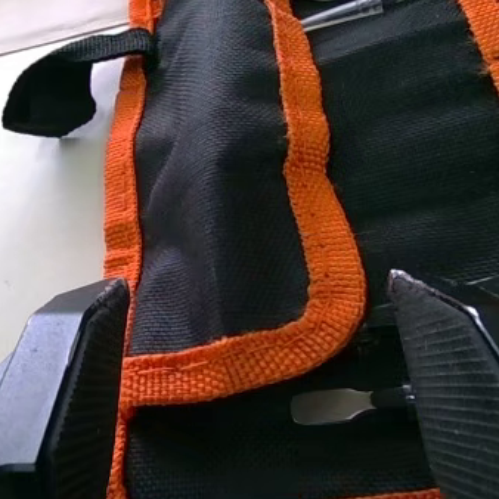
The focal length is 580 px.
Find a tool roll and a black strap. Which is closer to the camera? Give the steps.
Tool roll: pixel (467, 124), depth ~ 13.2 cm
Black strap: pixel (50, 102), depth ~ 17.6 cm
Compare the depths: 13.2 < 17.6
Closer to the camera: tool roll
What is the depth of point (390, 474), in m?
0.094
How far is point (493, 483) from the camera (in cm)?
6.7
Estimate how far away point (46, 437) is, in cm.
6.2
